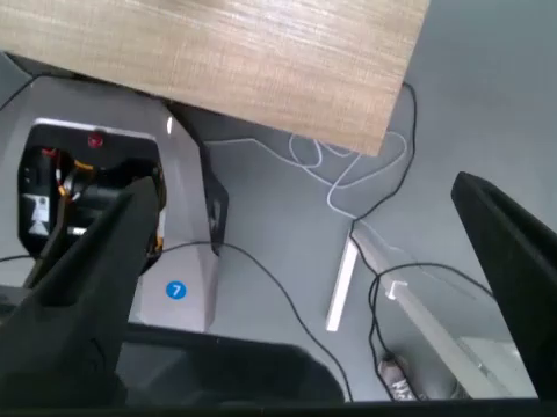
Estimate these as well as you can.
**How far into the scene is the surface at (287, 141), counting from the camera?**
1080mm

**The surface at (263, 19) and the surface at (475, 294): which one is nearer to the camera?**
the surface at (263, 19)

**Along the viewing direction, how far away is the surface at (352, 22)?**
314mm

**Estimate the real-world distance between the surface at (40, 357) and the surface at (284, 19).**
309mm

**Tell me the distance between the camera and the surface at (494, 174).**
1132mm

**Relative to the camera, is the surface at (284, 19) nearer than the surface at (40, 357)? Answer yes or no.**
no

**how far between the surface at (352, 22) and the surface at (287, 141)**
768mm

